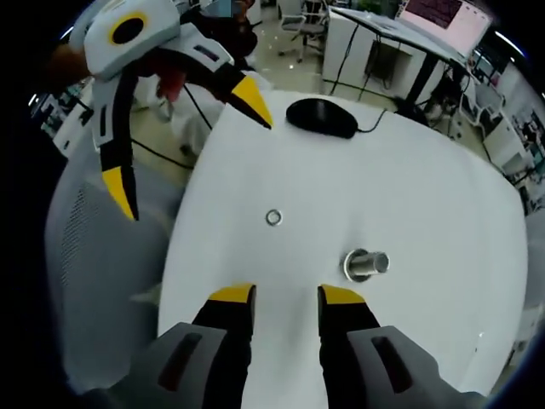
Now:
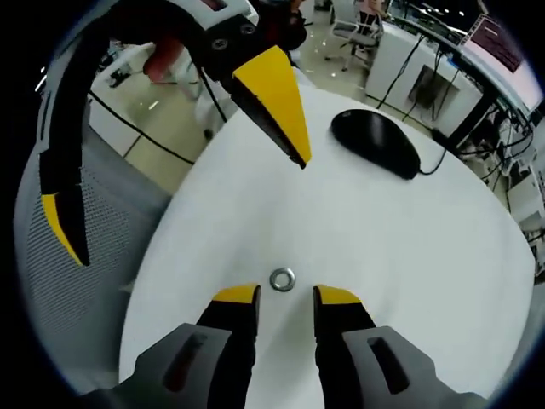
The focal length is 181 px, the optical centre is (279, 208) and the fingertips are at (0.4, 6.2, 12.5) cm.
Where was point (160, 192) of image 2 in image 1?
[174, 185]
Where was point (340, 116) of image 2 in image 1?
[290, 107]
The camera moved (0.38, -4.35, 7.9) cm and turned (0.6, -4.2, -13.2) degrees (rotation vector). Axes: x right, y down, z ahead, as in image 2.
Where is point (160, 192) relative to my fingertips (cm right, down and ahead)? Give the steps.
Match in image 1: (174, 185)
Lens distortion: too large to triangulate
Depth by eye ~ 15.8 cm
Right of the camera ~ -12.3 cm
Down from the camera ~ -1.7 cm
From the fingertips = (right, down, depth) - fingertips = (-12.3, -1.7, 15.8) - (0.4, 6.2, 12.5) = (-12.7, -7.9, 3.3) cm
Between the fingers? no
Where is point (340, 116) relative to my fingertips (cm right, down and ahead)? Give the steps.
Match in image 1: (290, 107)
Lens distortion: too large to triangulate
Depth by eye ~ 16.9 cm
Right of the camera ~ 6.5 cm
Down from the camera ~ -9.9 cm
From the fingertips = (right, down, depth) - fingertips = (6.5, -9.9, 16.9) - (0.4, 6.2, 12.5) = (6.1, -16.1, 4.4) cm
Between the fingers? no
